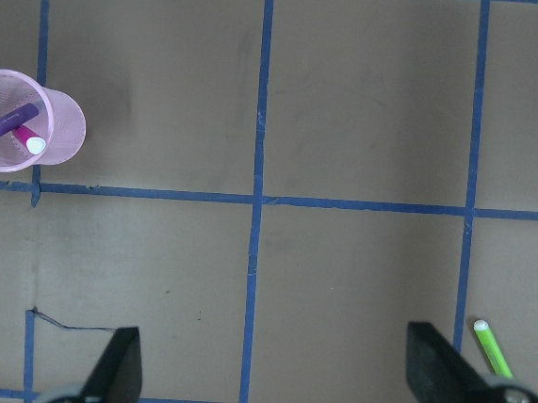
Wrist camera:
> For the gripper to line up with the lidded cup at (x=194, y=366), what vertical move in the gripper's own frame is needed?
not in this picture
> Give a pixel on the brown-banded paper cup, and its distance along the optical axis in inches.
not in the image
